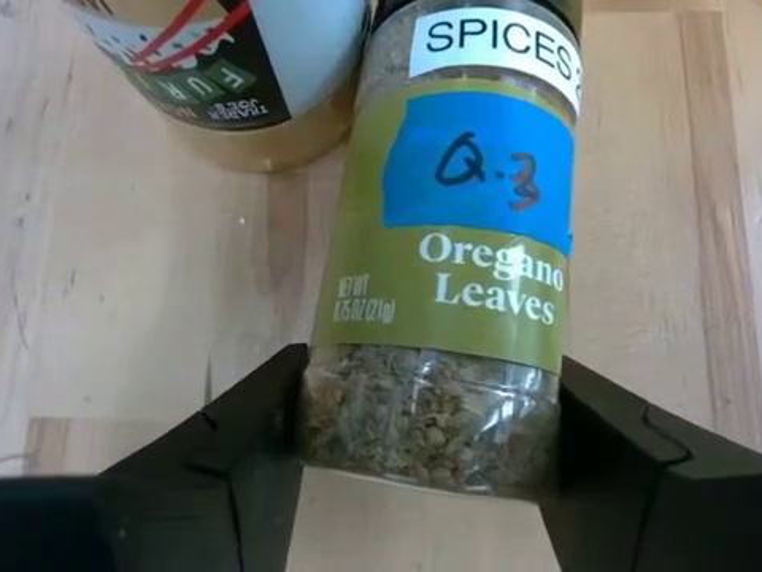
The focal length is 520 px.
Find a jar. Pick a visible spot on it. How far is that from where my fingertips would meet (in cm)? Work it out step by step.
Where the fingertips would meet: at (420, 372), depth: about 10.9 cm
Jar: at (429, 388), depth: about 7.4 cm
Forward = object depth - fingertip depth = 7.4 - 10.9 = -3.5 cm
Right of the fingertips: about -0.2 cm
Down from the fingertips: about -0.4 cm
Straight-line distance = sqrt(forward^2 + right^2 + down^2) = sqrt((-3.5)^2 + (-0.2)^2 + (-0.4)^2) = 3.5 cm
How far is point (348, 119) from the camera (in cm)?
12.3
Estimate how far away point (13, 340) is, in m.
0.130
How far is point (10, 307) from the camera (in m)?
0.132
